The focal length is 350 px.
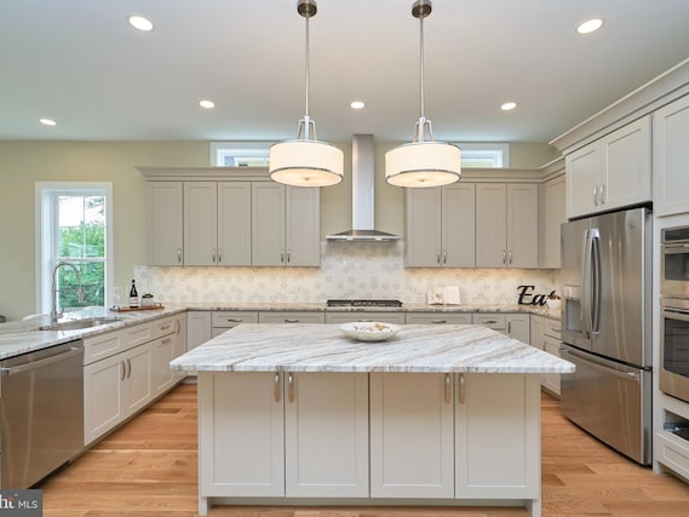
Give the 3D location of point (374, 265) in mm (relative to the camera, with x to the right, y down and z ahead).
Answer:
(381, 92, 4346)

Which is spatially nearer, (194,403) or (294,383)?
(294,383)

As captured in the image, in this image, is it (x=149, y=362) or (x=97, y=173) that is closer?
(x=149, y=362)

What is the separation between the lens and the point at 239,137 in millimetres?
4191

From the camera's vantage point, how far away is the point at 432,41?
2.33 meters

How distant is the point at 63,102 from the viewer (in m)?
3.28

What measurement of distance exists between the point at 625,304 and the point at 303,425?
2211mm

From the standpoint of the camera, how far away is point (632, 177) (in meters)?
2.30

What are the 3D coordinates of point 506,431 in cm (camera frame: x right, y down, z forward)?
(84, 89, 178)

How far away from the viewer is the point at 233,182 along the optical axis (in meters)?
4.07

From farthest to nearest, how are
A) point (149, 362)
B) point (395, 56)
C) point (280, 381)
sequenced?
point (149, 362)
point (395, 56)
point (280, 381)

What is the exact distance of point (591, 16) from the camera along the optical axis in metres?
2.09

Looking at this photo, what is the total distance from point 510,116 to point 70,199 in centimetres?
528

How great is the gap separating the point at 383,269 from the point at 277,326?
6.86 ft

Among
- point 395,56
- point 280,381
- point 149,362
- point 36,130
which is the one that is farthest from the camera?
point 36,130

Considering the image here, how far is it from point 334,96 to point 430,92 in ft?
2.77

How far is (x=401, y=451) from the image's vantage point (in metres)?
1.82

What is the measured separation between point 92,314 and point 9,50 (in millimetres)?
2142

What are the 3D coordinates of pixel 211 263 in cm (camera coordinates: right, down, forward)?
(-156, 6, 409)

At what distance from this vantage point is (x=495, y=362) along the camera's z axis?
153 centimetres

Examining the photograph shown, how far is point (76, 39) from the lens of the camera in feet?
7.70

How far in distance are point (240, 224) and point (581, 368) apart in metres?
3.59

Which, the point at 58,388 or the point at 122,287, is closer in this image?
the point at 58,388
